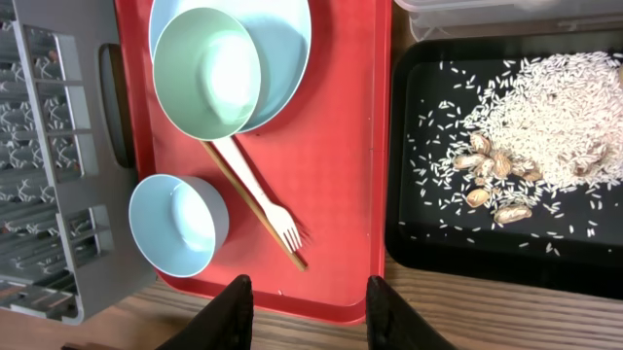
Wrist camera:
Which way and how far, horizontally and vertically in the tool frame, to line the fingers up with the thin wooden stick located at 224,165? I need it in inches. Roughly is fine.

The gripper should go 4 in to the left and 3 in down.

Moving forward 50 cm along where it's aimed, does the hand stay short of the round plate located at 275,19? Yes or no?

No

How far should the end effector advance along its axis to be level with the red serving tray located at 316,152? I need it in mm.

230 mm ahead.

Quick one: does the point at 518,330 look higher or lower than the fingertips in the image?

The point at 518,330 is lower in the image.

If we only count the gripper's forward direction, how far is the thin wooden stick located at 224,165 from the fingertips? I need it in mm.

256 mm from the fingertips.

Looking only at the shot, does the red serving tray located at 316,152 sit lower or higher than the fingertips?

In the shot, the red serving tray located at 316,152 appears higher than the fingertips.

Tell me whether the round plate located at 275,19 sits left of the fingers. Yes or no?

Yes

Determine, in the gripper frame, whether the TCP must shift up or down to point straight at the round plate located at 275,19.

To aim directly at the round plate located at 275,19, the end effector must shift, in its own frame, up.

